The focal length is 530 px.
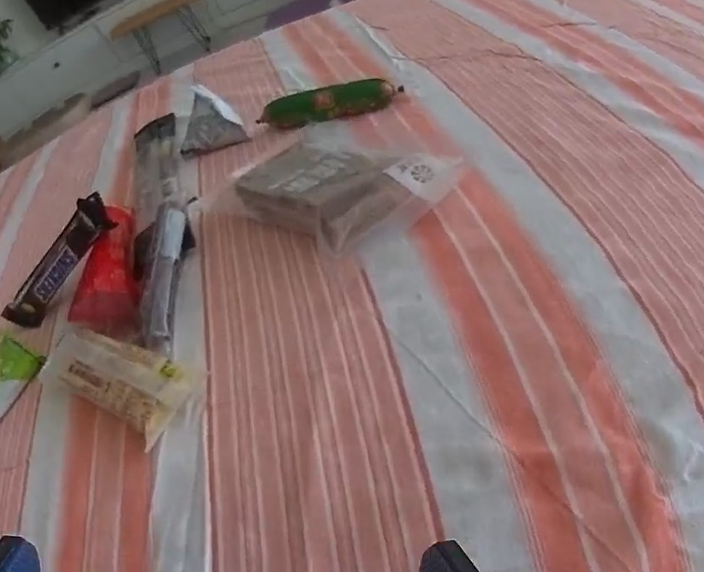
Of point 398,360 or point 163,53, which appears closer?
point 398,360

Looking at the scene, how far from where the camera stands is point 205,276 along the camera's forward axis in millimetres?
282

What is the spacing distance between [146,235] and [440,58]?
0.270m

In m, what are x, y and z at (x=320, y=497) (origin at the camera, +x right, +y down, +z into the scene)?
(-0.009, 0.074, 0.176)

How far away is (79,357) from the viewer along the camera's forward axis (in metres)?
0.259

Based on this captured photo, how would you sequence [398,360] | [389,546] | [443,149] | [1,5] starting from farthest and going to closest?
1. [1,5]
2. [443,149]
3. [398,360]
4. [389,546]

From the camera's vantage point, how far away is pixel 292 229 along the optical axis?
27.9 cm

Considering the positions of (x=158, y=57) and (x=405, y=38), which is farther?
(x=158, y=57)

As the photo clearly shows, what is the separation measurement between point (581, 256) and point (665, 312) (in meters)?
0.046

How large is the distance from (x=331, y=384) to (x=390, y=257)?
0.243 ft

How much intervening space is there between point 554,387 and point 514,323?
3.4 centimetres

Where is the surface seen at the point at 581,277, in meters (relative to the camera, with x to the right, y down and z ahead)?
(0.101, -0.008, 0.217)

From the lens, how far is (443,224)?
0.855 feet

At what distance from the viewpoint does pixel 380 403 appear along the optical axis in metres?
0.198

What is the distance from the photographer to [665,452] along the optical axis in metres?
0.155

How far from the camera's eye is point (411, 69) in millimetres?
397

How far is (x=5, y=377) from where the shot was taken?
261 mm

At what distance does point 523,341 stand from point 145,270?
191mm

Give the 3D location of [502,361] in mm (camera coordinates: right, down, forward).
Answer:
(59, 27, 198)

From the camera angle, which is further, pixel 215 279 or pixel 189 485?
pixel 215 279

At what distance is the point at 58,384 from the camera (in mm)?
255

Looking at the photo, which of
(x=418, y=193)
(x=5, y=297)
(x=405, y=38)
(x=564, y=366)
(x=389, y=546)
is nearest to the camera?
(x=389, y=546)

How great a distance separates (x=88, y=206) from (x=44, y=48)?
284.1 centimetres
